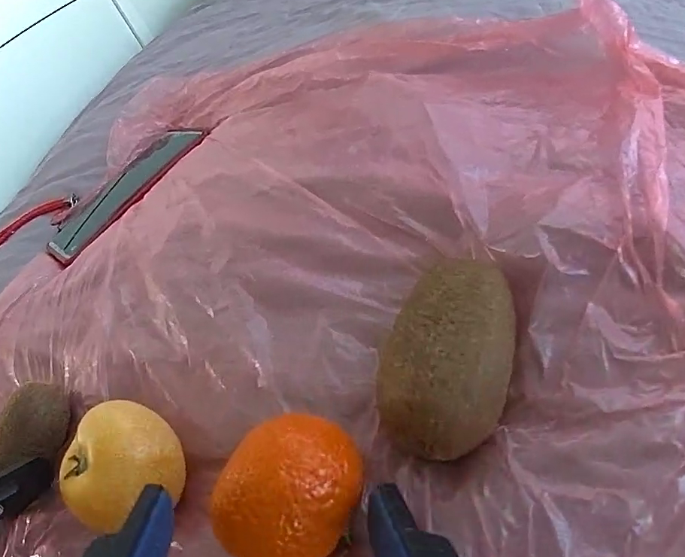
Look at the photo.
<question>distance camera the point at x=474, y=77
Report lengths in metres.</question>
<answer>Its depth is about 0.238 m.</answer>
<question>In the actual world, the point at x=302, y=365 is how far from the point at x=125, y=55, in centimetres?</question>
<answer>I get 117.8 cm.</answer>
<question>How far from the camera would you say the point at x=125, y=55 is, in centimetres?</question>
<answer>101.2 cm.</answer>
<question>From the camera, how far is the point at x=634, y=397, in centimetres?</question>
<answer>The point at x=634, y=397 sits about 11.9 cm away.</answer>
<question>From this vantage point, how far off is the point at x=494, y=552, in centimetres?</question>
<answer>Roughly 10.6 cm.</answer>
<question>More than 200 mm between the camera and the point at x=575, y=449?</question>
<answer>no</answer>
